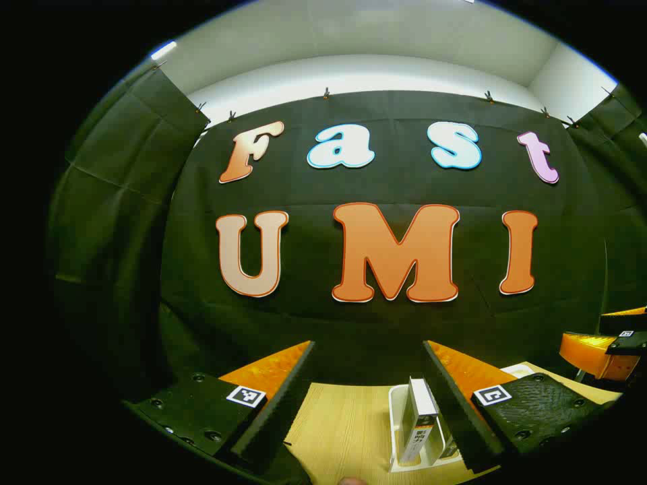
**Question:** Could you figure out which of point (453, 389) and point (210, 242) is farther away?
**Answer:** point (210, 242)

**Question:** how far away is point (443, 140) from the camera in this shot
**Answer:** approximately 526 mm

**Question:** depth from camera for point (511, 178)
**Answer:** approximately 453 mm

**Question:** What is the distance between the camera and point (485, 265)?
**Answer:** approximately 505 mm

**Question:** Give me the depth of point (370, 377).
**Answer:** approximately 604 mm

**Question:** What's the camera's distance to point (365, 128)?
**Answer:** approximately 620 mm

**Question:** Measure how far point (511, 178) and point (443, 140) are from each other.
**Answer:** approximately 265 mm

